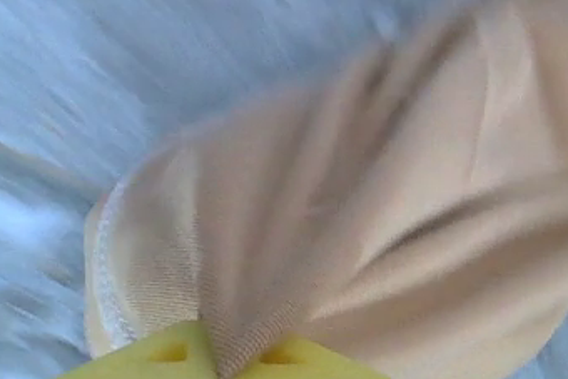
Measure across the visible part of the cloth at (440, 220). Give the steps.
Real size ≈ 15.5 cm
Opposite edges: (363, 52), (509, 371)
Size in the image = sqrt((509 - 363)^2 + (371 - 52)^2) = 351 px
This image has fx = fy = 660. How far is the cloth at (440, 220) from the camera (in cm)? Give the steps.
Depth = focal length * real size / size in the image = 660 * 15.5 / 351 = 29.1 cm
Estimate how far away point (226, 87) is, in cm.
28.6
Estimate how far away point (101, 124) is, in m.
0.267
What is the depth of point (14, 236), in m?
0.246
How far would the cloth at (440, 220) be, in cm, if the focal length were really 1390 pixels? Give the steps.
Depth = focal length * real size / size in the image = 1390 * 15.5 / 351 = 61.4 cm
